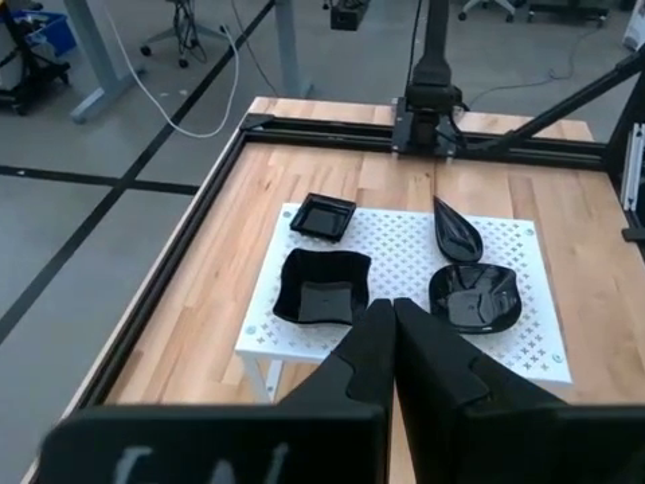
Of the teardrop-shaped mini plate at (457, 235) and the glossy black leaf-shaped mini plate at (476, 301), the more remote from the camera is the teardrop-shaped mini plate.
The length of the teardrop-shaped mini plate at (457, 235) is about 7.2 centimetres.
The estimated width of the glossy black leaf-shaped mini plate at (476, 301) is 8.9 centimetres.
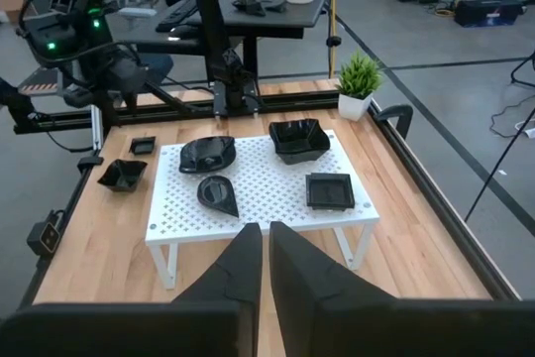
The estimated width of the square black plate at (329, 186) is 6.4 centimetres.
